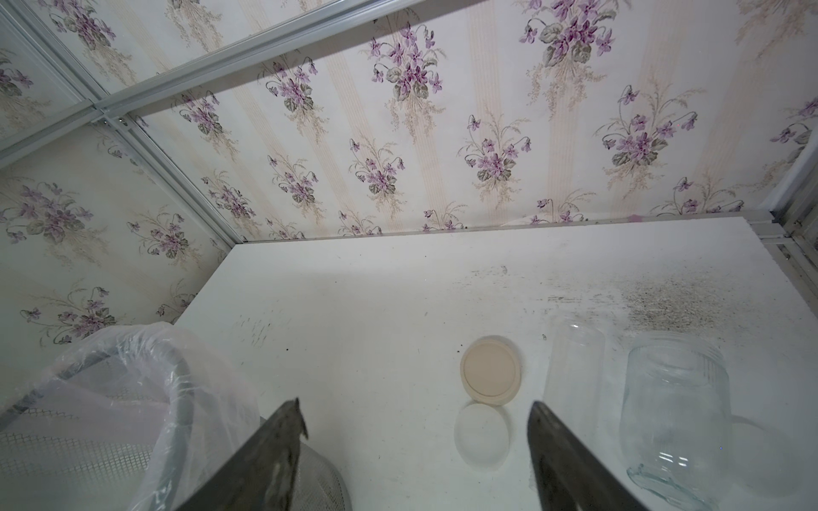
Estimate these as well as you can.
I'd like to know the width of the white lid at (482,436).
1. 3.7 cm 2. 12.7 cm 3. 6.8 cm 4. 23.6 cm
3
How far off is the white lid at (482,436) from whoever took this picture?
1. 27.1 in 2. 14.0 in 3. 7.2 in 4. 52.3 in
2
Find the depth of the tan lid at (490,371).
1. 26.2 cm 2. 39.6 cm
2
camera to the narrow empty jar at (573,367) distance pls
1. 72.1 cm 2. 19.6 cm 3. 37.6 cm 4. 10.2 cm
3
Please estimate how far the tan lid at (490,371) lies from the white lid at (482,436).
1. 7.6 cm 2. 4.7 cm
1
